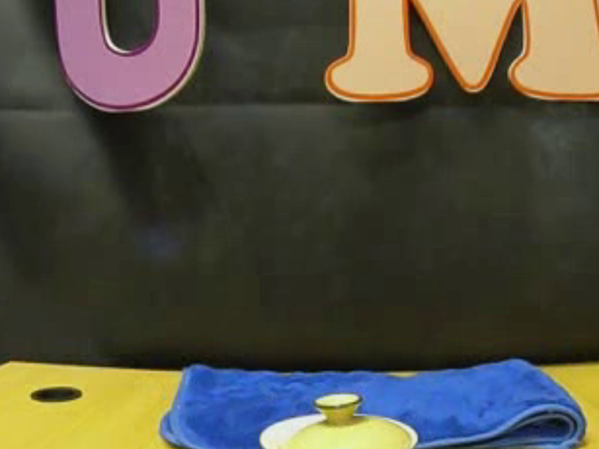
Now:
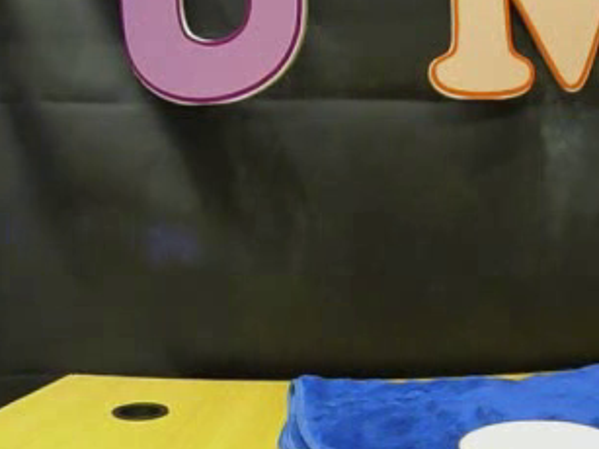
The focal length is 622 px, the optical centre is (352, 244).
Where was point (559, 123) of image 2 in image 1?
[461, 124]
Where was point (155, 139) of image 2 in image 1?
[85, 144]
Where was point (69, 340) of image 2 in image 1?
[9, 330]
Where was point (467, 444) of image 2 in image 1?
[269, 432]
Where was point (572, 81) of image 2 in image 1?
[474, 81]
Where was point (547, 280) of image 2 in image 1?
[450, 278]
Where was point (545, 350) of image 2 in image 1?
[450, 348]
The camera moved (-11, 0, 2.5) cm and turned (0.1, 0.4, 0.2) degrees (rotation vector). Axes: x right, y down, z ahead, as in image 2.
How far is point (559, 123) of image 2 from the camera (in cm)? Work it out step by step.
In image 1: (461, 124)
Lens distortion: too large to triangulate
Estimated depth ≈ 64.5 cm
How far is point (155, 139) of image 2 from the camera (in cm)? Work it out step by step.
In image 1: (85, 144)
Lens distortion: too large to triangulate
Estimated depth ≈ 66.0 cm
